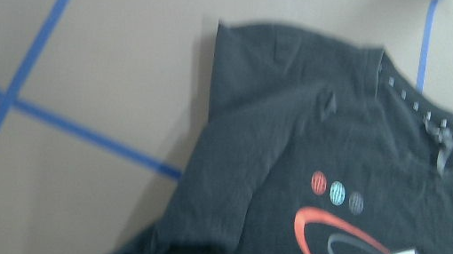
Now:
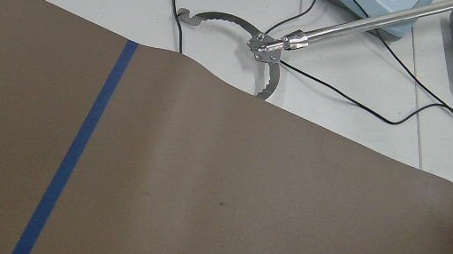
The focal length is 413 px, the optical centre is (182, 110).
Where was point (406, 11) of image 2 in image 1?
out of view
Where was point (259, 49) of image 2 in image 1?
out of view
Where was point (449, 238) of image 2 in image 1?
out of view
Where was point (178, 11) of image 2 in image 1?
out of view
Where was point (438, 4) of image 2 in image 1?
out of view
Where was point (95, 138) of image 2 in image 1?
out of view
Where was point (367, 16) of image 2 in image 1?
out of view
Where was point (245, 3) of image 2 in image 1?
out of view
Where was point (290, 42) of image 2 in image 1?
out of view
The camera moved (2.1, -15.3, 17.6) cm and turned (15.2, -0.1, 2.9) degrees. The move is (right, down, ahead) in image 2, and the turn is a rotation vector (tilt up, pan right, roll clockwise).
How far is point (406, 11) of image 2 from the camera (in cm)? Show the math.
Match in image 1: out of view, so can't triangulate
Estimated depth ≈ 63.8 cm
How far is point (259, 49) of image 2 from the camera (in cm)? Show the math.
Match in image 1: out of view, so can't triangulate
Estimated depth ≈ 54.4 cm
